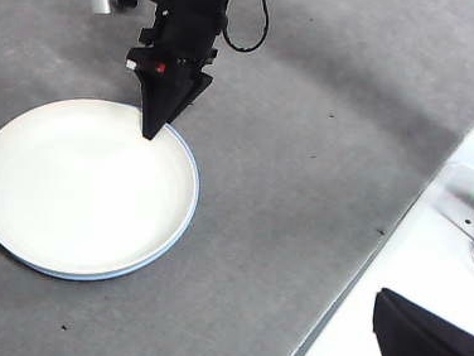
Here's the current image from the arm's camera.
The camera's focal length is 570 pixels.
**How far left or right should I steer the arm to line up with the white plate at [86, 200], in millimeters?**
77 mm to the left

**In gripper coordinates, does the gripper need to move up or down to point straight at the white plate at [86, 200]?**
Down

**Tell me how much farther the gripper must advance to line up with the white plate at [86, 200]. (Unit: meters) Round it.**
Approx. 0.40 m

